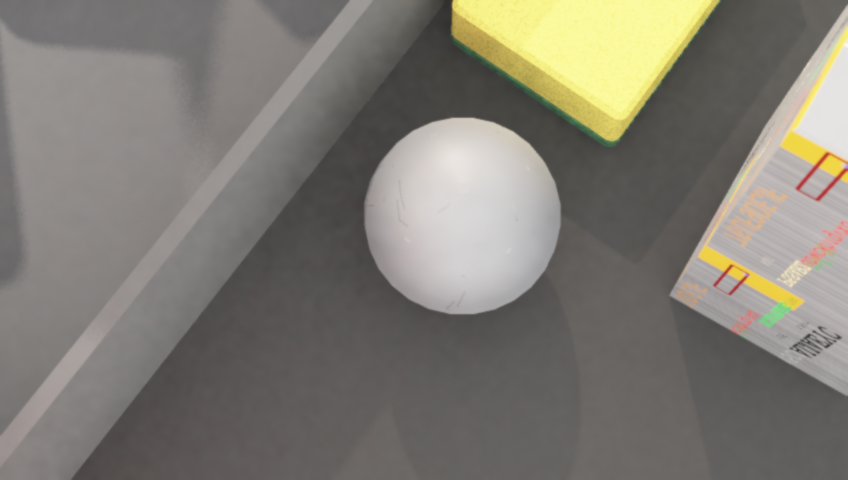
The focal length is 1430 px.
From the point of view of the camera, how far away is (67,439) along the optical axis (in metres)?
0.47

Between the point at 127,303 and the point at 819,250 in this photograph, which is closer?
the point at 819,250

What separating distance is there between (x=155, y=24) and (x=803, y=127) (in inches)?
11.16

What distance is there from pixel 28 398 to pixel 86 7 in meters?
0.15

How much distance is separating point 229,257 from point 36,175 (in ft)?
0.27

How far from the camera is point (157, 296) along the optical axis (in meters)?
0.46

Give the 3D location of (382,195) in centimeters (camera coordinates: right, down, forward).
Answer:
(-1.4, -1.5, 46.8)

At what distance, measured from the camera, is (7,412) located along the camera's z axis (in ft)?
1.65

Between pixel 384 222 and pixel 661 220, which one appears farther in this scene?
pixel 661 220

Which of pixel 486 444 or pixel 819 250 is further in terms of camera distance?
pixel 486 444

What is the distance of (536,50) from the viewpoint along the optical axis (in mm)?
501

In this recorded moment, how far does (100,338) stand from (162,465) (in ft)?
0.27

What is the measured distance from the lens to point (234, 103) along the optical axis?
1.738 ft

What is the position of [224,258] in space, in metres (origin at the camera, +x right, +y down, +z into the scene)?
(-0.069, 0.006, 0.496)

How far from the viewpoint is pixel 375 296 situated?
514mm

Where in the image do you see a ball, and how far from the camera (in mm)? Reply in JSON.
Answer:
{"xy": [462, 216], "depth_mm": 453}

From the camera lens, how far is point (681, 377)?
506mm

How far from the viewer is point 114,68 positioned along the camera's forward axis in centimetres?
53.4
